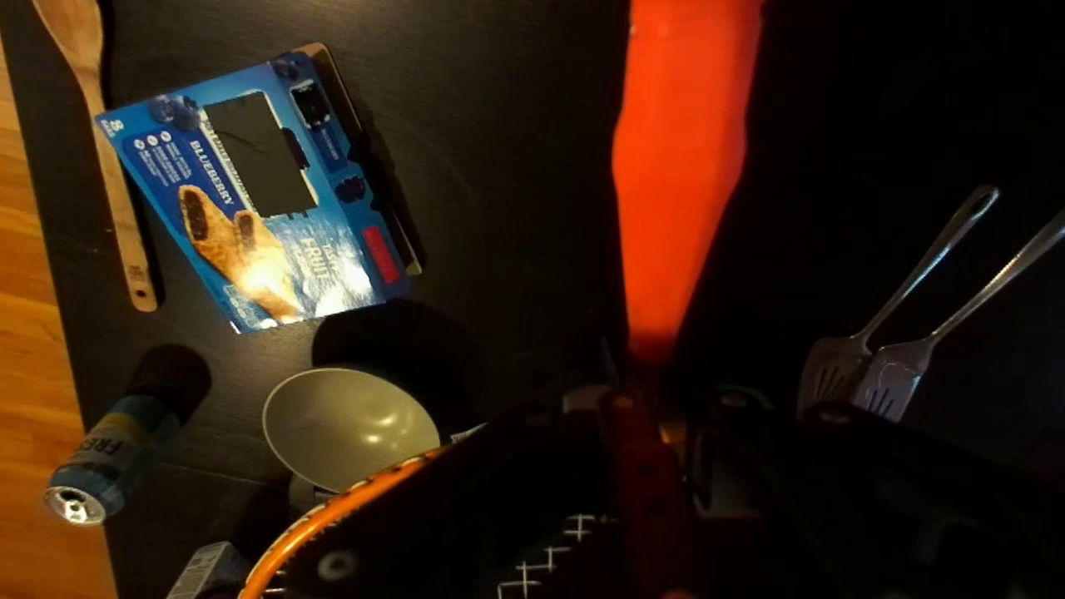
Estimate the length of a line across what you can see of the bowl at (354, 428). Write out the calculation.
Physical size: about 14.9 cm
Opposite edges: (275, 455), (407, 391)
Size in pixels = sqrt((407 - 275)^2 + (455 - 391)^2) = 147 px
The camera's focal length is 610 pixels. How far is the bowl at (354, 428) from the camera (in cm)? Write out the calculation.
Distance = focal length * physical size / size in pixels = 610 * 14.9 / 147 = 61.8 cm
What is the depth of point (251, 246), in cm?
48.5
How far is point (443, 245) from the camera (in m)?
0.526
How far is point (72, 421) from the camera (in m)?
1.770
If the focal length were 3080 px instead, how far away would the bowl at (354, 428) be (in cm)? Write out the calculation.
Distance = focal length * physical size / size in pixels = 3080 * 14.9 / 147 = 312.2 cm
